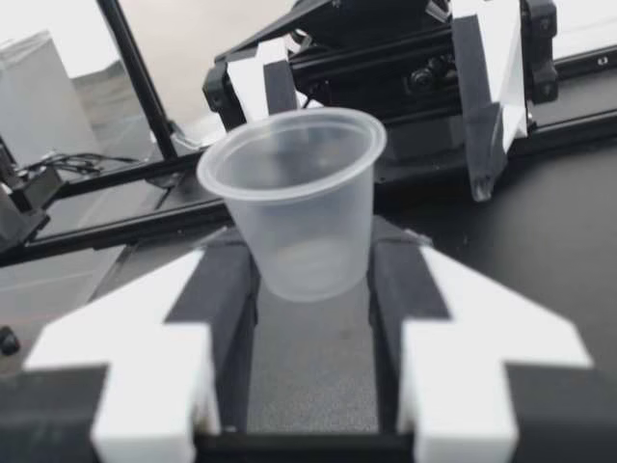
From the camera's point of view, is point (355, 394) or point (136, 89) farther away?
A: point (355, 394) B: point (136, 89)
B

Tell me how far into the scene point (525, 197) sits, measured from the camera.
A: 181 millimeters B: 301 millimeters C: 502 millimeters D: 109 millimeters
C

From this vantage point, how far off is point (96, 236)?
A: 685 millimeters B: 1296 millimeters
A

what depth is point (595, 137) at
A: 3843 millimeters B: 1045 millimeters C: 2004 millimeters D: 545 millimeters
D

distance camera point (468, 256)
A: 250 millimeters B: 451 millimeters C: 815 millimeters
B

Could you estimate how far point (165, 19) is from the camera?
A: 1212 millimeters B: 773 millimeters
B

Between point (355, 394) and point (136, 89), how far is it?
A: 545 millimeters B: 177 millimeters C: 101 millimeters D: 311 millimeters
A

